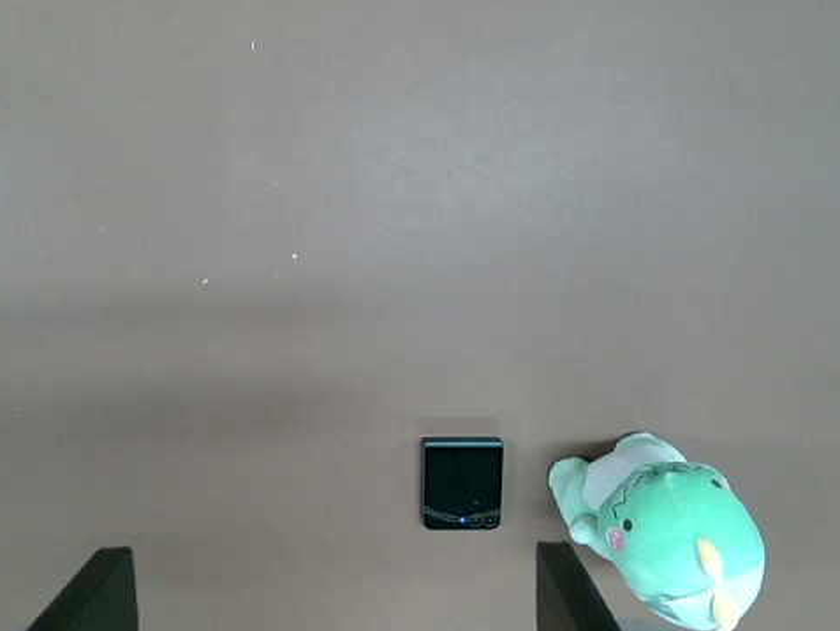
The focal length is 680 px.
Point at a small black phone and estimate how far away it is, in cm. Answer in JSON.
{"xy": [460, 482], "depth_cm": 61.0}
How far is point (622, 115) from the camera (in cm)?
58.0
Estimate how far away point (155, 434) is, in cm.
61.1
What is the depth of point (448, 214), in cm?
58.9
